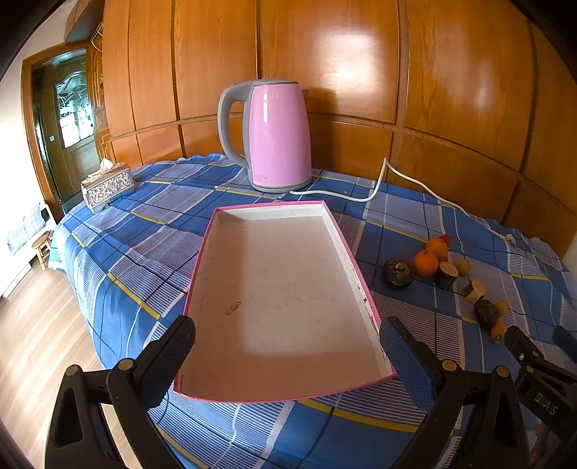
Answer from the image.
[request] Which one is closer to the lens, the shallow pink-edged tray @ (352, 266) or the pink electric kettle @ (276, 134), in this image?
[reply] shallow pink-edged tray
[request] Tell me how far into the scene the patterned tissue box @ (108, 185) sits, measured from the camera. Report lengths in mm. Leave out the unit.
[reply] 462
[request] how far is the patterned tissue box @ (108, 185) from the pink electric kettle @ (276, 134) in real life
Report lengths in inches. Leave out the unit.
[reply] 19.8
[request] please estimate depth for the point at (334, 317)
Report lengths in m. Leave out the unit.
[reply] 0.222
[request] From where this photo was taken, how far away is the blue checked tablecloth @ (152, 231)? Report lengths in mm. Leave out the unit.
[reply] 371
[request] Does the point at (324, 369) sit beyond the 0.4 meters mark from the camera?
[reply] nope
